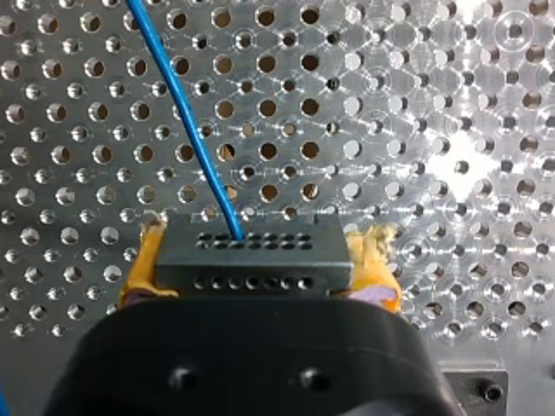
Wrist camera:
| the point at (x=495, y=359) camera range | 0.275 meters. |
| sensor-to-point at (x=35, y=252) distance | 0.261 meters. |
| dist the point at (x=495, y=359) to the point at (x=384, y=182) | 0.110 meters. |
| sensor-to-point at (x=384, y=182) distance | 0.265 meters. |
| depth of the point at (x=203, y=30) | 0.256 meters. |
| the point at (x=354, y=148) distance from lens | 0.262 meters. |
